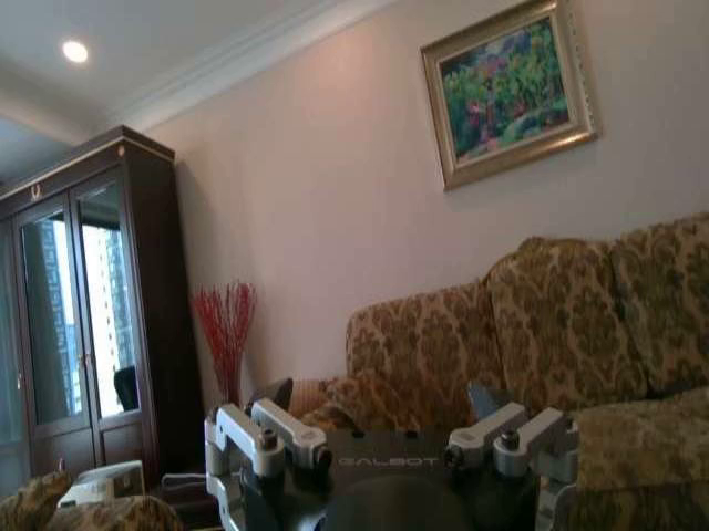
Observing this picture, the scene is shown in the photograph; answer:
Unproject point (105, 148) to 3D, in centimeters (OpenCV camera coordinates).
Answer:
(-155.6, -56.4, 219.0)

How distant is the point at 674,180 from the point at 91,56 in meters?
3.389

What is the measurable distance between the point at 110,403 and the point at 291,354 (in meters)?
1.118

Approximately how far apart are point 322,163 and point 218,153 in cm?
79.2

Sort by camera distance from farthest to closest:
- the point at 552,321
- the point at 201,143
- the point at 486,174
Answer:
the point at 201,143, the point at 486,174, the point at 552,321

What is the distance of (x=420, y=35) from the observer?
84.59 inches

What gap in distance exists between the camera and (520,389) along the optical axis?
1.577m

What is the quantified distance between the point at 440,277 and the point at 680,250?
3.403 feet

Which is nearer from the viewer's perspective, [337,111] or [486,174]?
[486,174]

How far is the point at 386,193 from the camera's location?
215.5 centimetres

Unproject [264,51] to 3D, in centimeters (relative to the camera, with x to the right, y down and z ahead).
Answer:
(-64.5, -112.1, 243.6)

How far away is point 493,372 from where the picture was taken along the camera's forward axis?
1.629 m

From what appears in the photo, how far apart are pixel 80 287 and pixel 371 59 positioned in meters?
2.124

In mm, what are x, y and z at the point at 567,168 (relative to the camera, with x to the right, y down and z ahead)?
(1102, -406, 1892)

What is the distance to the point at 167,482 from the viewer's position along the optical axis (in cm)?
176.5

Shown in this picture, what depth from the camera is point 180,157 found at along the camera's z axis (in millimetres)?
2604

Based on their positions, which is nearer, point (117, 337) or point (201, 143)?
point (117, 337)

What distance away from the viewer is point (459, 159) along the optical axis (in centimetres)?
203.6

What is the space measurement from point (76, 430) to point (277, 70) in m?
2.151

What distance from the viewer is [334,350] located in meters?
2.192

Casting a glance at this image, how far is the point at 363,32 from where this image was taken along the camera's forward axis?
225.3 centimetres

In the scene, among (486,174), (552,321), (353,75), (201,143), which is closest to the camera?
(552,321)
